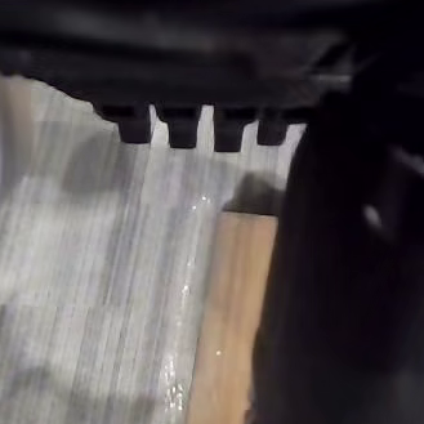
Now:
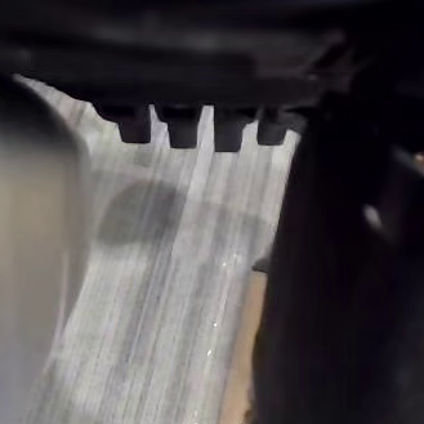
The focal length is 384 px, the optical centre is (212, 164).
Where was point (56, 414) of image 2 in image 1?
[37, 355]
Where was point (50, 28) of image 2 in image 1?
on the gripper
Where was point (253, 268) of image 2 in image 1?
[222, 209]
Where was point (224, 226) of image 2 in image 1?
[192, 171]
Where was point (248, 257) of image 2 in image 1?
[217, 198]
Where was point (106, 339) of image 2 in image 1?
[81, 284]
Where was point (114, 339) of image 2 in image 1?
[89, 284]
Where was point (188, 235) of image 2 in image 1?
[156, 181]
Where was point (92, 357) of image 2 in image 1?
[68, 302]
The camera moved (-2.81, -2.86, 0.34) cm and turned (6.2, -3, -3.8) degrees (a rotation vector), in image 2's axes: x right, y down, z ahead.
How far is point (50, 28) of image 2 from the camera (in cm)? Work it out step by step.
Match in image 1: it moves with the camera, so can't triangulate
Depth by eye: about 5.3 cm
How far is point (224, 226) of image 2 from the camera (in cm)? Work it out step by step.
Match in image 1: (192, 171)
Lens distortion: small
Corrected for the turn = (192, 171) rotated by (-6.2, 3, 3.8) degrees = (210, 212)
Disparity in x = 210 - 224 = -14 px
Pixels from centre = 210 - 212 = -2 px
Depth = (focal length * move right - pixels from centre * move ahead) / disparity = (384 * (-2.81) - (-2) * 0.34) / (-14) = (-1079.04 - (-0.68)) / (-14) = -1078.36 / (-14) = 77.0 cm
